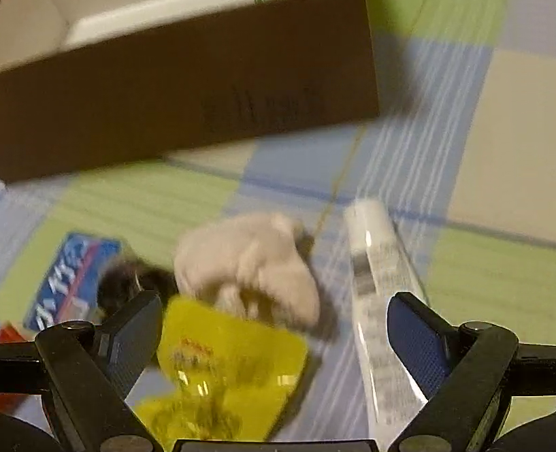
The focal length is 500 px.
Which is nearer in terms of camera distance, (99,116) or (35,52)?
(99,116)

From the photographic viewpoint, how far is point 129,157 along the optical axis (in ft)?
1.29

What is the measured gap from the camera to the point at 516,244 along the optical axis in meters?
0.28

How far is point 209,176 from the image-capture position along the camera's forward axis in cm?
37.3

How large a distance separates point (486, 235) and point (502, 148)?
7.1 cm

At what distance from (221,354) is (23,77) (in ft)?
0.77

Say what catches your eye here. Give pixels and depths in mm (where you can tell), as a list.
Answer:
- blue tissue pack (76, 271): 310 mm
- brown box (168, 90): 333 mm
- yellow snack pouch (222, 363): 256 mm
- white cloth (250, 267): 258 mm
- white tube (379, 288)

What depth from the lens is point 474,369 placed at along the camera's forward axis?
8.1 centimetres

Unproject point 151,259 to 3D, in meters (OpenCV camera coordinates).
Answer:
(-0.087, 0.024, 0.344)

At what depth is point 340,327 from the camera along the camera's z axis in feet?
0.94

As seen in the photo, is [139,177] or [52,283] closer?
[52,283]

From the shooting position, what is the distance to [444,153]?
1.092 ft

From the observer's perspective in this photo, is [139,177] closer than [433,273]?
No

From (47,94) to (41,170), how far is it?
0.10m

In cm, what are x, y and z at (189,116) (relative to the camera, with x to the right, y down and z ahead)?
(-6.4, -7.8, 35.6)

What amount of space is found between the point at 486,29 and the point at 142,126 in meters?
0.30

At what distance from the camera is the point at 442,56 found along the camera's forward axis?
38.3 cm

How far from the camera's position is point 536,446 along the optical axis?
0.187 ft
